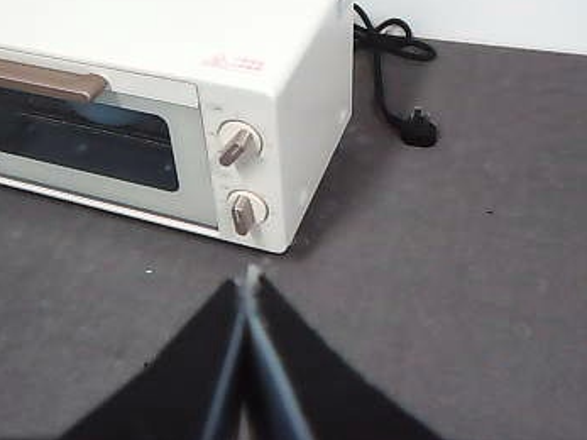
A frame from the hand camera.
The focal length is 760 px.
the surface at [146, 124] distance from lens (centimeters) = 61.8
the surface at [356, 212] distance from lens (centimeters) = 73.9
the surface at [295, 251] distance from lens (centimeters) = 70.6
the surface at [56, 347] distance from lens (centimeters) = 63.7
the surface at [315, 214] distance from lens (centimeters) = 73.8
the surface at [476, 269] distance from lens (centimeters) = 68.8
